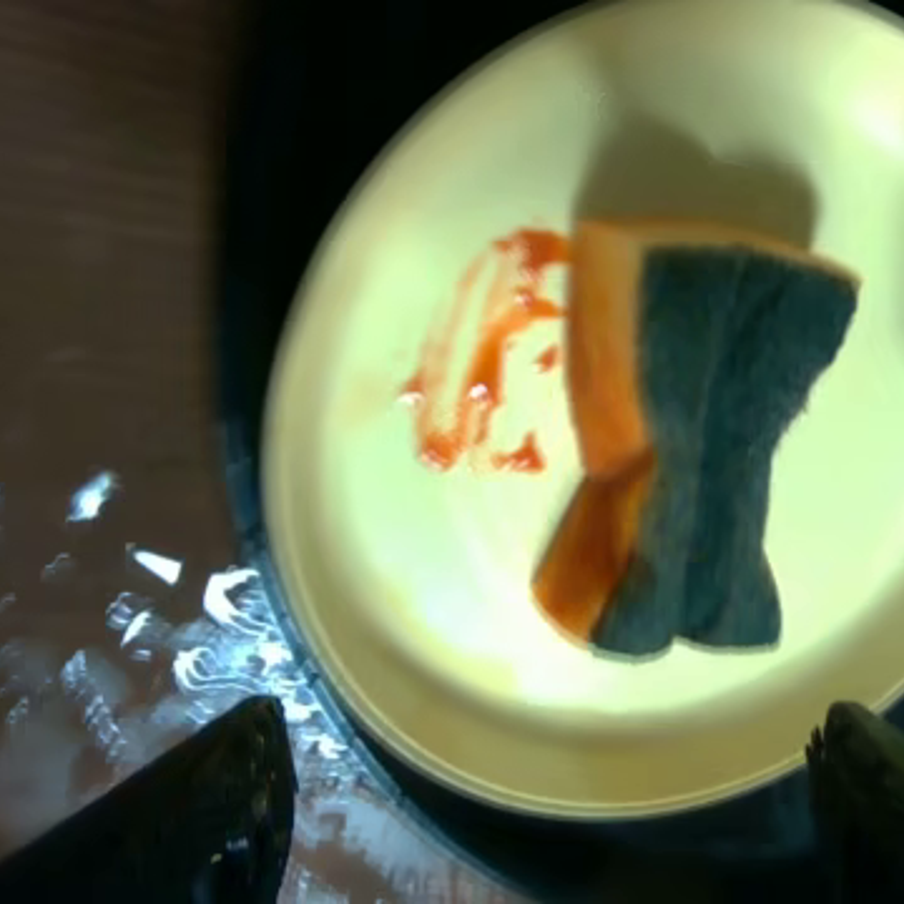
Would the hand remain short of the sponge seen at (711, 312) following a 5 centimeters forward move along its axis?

Yes

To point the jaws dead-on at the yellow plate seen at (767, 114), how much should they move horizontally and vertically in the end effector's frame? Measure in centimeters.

4.6 centimeters to the right; 6.1 centimeters up

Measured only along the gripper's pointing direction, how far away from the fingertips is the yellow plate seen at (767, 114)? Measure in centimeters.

Roughly 11.5 centimeters

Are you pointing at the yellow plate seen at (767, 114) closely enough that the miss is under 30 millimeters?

No

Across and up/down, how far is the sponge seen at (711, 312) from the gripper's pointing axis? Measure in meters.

0.030 meters to the right; 0.030 meters up

